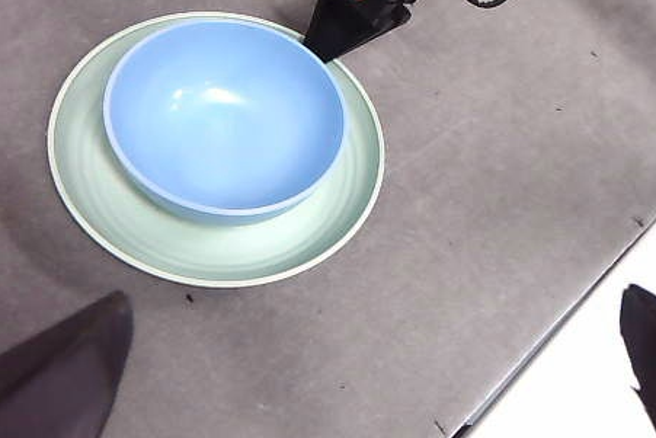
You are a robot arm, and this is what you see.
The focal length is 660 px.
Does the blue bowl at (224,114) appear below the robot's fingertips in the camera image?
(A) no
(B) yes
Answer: A
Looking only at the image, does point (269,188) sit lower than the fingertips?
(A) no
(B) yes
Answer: A
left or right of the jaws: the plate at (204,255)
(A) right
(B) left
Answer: B
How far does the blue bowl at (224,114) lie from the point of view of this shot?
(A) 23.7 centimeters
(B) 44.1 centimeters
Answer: B
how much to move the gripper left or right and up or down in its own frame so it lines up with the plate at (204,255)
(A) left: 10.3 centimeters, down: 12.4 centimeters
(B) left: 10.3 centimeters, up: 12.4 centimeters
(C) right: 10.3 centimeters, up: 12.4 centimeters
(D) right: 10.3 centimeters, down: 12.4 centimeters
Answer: A
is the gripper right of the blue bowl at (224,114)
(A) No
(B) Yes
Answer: B
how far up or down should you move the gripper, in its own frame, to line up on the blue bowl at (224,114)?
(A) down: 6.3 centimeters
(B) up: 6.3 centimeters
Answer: A
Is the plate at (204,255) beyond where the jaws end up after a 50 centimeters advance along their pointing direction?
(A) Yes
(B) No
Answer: B
